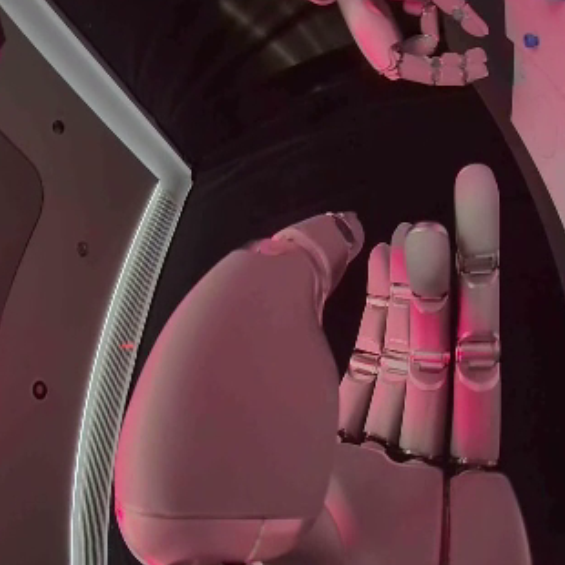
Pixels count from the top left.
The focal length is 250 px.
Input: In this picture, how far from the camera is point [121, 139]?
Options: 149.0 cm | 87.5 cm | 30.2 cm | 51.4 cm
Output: 149.0 cm
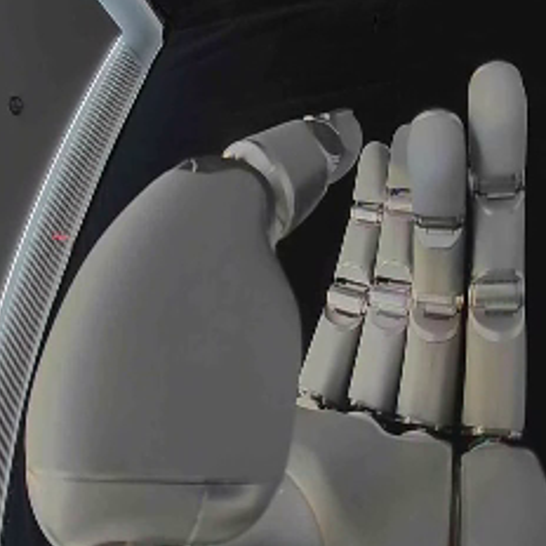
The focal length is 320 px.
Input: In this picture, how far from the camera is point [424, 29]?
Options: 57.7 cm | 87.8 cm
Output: 87.8 cm
